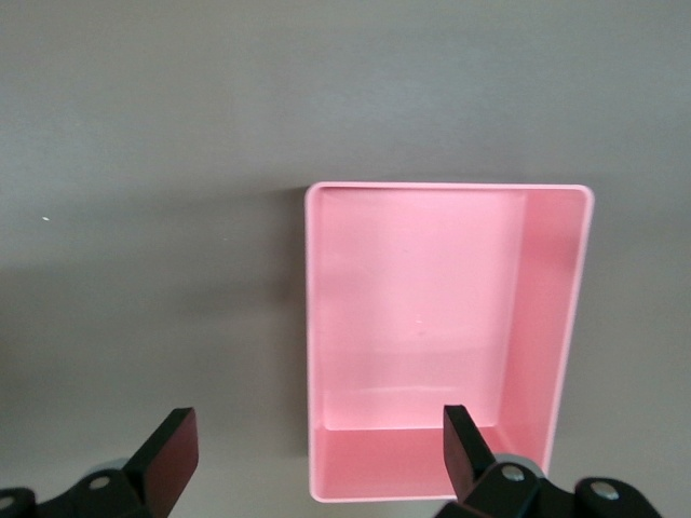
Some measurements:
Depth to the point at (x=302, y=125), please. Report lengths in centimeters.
41.5cm.
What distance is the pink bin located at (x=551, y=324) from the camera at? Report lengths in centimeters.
41.0cm.
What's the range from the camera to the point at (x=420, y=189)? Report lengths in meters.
0.436m.
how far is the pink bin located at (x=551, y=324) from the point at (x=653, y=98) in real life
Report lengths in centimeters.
25.5cm.
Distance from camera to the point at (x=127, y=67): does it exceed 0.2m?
Yes.
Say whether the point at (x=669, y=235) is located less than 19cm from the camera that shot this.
No.
